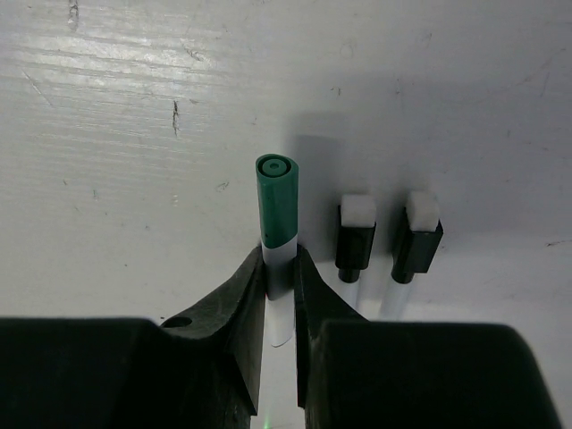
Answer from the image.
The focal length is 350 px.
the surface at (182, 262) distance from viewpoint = 0.157 metres.
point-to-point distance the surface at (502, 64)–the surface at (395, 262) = 0.074 metres.
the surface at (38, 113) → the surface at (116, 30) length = 0.042 metres.
